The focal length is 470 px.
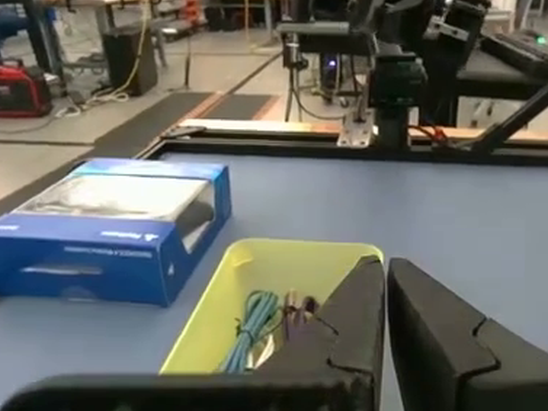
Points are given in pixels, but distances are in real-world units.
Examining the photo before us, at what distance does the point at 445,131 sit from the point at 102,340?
1.996 ft

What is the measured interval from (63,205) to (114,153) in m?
2.776

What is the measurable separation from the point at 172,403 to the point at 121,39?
4.649 m

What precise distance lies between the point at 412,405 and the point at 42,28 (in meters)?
4.717

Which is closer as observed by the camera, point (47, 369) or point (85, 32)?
point (47, 369)

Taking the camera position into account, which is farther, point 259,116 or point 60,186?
point 259,116

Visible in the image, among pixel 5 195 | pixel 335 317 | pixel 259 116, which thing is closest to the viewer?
pixel 335 317

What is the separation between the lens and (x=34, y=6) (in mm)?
4023

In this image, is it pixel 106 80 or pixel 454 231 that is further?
pixel 106 80

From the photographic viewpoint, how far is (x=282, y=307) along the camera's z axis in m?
0.418

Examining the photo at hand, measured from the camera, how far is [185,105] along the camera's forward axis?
3.997 meters

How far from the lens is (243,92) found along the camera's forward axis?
13.298 ft

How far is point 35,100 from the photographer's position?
3886 mm

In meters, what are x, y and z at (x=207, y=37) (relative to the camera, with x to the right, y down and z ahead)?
(-0.768, -1.991, 5.669)

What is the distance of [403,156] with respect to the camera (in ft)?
2.366

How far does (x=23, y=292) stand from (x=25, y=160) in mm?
2960

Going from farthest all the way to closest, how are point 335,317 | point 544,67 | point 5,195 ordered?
point 5,195
point 544,67
point 335,317

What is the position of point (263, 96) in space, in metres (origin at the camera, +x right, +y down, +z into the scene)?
(-0.070, -0.886, 3.860)

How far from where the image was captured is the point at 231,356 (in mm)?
380

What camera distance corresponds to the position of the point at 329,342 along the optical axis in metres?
0.066

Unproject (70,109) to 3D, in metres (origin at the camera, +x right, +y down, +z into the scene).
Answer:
(-1.624, -0.780, 4.057)

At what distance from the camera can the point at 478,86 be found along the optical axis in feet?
3.079

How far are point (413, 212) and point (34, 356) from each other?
1.378 ft
